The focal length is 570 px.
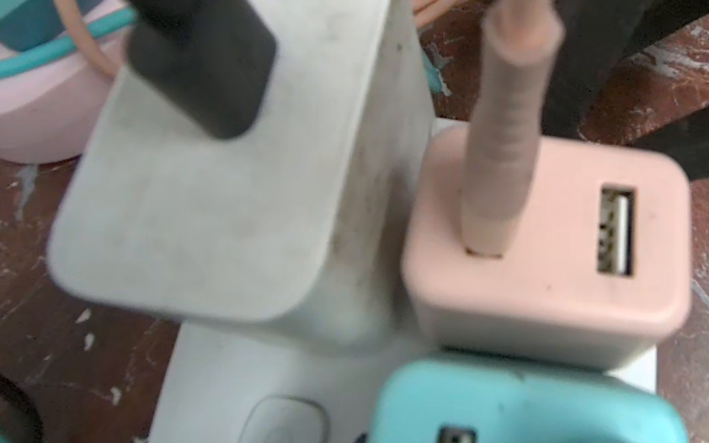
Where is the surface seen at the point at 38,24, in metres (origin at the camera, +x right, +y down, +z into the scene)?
(-0.067, -0.043, 0.148)

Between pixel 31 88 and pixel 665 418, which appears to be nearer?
pixel 665 418

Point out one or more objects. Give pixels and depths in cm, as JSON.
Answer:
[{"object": "pink plug", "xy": [551, 242], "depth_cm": 7.4}, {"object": "white charger", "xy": [244, 164], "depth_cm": 7.6}]

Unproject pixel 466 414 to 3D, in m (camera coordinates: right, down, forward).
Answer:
(0.015, 0.022, 0.073)

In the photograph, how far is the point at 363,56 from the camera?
0.076 m

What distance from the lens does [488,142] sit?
0.195ft

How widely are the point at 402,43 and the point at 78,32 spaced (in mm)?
85

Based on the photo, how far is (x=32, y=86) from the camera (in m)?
0.154

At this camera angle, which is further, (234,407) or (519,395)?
(234,407)

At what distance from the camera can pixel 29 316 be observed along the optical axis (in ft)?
0.567

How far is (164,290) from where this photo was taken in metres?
0.074

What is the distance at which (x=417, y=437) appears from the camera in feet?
0.243

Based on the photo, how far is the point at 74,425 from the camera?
0.537ft

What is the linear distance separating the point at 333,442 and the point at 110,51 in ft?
0.331

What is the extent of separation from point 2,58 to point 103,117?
0.091m

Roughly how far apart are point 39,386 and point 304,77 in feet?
0.400

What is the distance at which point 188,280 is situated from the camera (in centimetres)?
7.3
